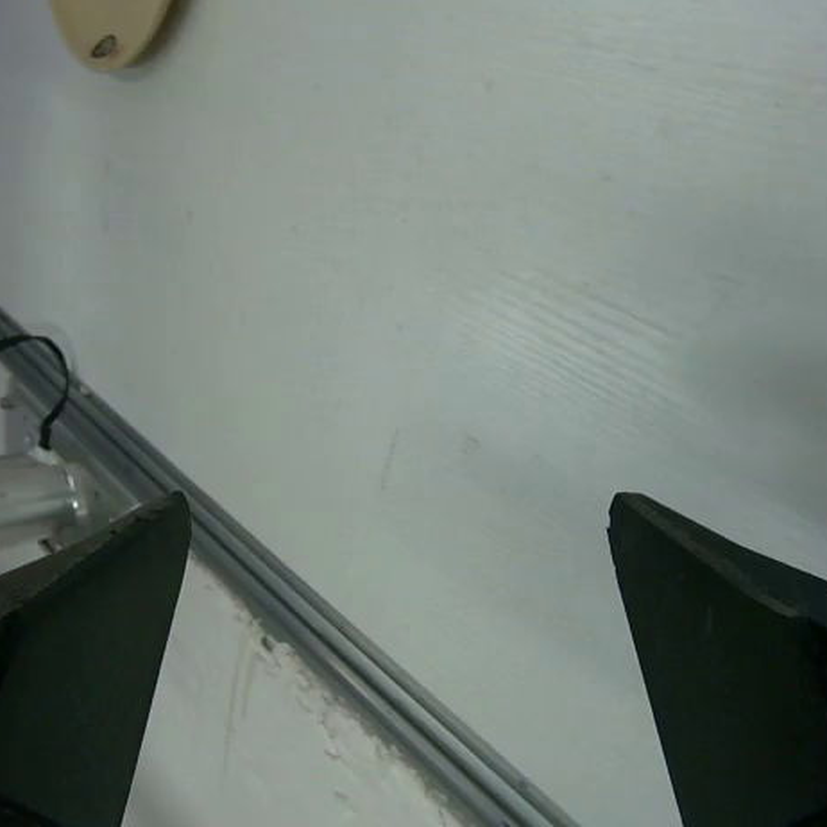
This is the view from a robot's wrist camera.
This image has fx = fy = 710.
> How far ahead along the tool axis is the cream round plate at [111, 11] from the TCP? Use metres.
Roughly 0.341 m.
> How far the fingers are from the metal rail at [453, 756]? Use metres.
My estimate: 0.198 m.
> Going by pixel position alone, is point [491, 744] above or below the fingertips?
Point [491, 744] appears below the fingertips in the frame.
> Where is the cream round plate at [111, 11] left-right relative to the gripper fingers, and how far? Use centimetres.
Probably 15.8 cm left.
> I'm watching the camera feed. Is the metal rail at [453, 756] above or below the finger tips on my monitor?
In the picture, the metal rail at [453, 756] is below the finger tips.
